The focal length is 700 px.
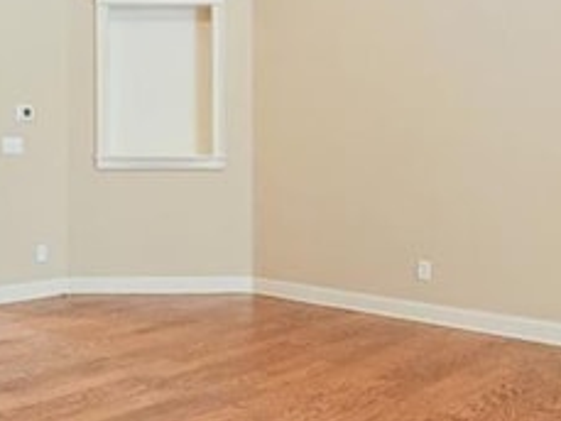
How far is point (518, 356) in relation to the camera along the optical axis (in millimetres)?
3857

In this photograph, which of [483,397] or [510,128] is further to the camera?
[510,128]

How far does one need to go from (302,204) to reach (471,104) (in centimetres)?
140

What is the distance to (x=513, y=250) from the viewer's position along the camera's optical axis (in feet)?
13.9

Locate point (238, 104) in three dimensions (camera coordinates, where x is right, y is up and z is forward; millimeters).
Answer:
(-347, 834, 5326)

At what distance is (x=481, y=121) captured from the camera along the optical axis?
429 centimetres

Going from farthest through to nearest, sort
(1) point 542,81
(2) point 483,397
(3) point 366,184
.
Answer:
(3) point 366,184 → (1) point 542,81 → (2) point 483,397

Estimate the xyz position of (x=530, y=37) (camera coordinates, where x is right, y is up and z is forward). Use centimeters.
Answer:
(138, 99, 409)

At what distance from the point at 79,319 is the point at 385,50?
2.65 metres

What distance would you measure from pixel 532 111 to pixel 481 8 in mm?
685

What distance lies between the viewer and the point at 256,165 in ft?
17.6

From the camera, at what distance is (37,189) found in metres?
5.01

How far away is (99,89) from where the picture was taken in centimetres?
515

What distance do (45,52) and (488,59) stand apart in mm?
3077

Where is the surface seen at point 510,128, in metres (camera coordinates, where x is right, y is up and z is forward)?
(1.29, 0.49, 4.19)

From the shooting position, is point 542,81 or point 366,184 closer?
point 542,81

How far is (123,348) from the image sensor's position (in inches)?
147

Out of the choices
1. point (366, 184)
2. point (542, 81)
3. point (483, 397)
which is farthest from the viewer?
point (366, 184)

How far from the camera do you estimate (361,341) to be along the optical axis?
406 cm

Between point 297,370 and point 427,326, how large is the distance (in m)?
1.28

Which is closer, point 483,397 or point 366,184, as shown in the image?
point 483,397

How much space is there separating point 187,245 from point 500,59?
8.42ft

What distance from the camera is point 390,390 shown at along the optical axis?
3219 mm
